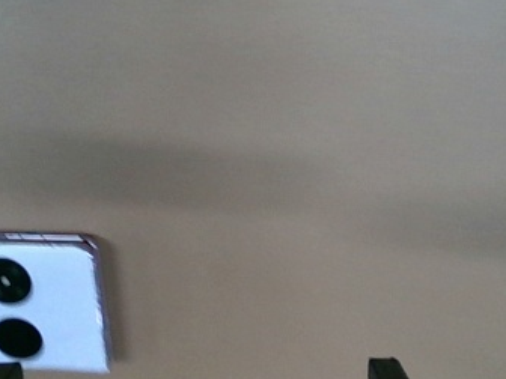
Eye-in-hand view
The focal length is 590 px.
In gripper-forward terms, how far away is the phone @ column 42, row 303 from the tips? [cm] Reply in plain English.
Looking down the gripper's axis, the fingertips are behind the phone @ column 42, row 303 by 16.0 cm.
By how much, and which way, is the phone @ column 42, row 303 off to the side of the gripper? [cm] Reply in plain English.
The side-to-side move that centers the gripper on the phone @ column 42, row 303 is 9.6 cm to the left.
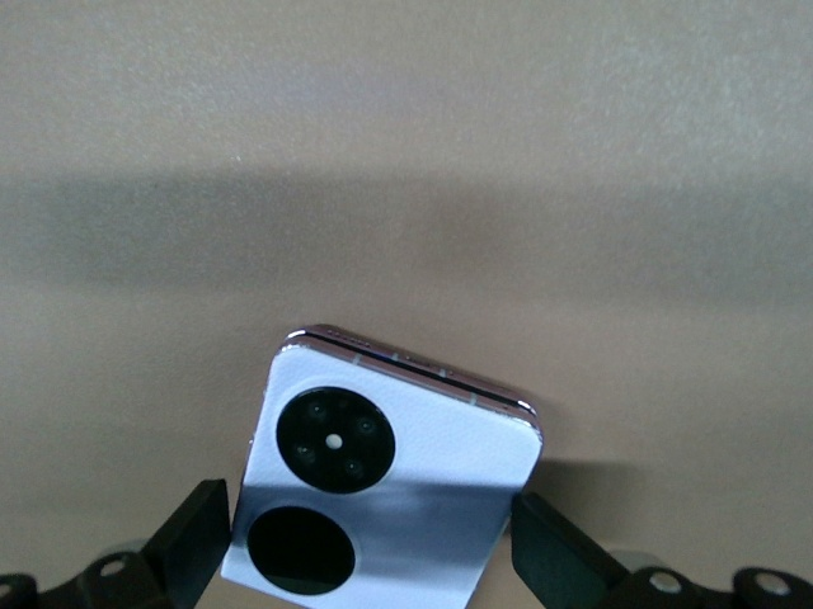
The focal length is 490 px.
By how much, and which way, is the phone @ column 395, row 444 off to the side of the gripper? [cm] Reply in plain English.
The side-to-side move that centers the gripper on the phone @ column 395, row 444 is 0.7 cm to the right.
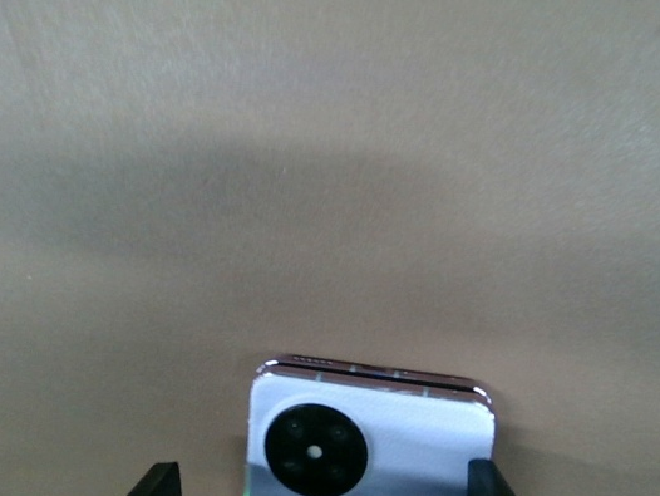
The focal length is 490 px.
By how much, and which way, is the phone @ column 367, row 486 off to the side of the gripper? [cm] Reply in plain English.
The side-to-side move that centers the gripper on the phone @ column 367, row 486 is 1.4 cm to the right.
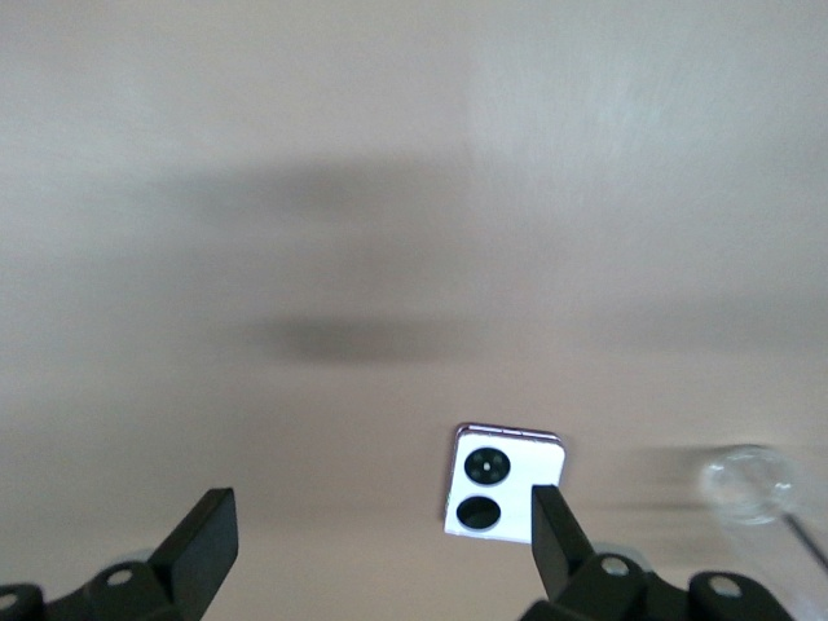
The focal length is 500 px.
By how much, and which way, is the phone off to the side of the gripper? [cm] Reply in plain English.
The side-to-side move that centers the gripper on the phone is 7.6 cm to the right.
